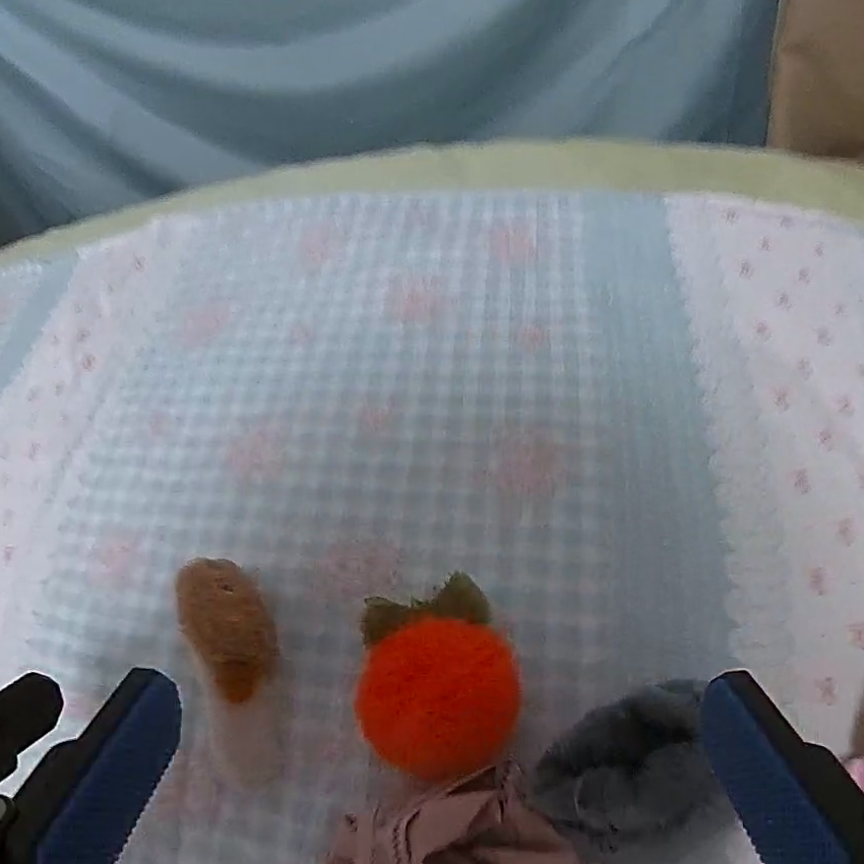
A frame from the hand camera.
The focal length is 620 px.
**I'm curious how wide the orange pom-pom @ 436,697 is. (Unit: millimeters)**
Probably around 68 mm.

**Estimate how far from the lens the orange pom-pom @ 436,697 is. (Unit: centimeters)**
Somewhere near 25 cm.

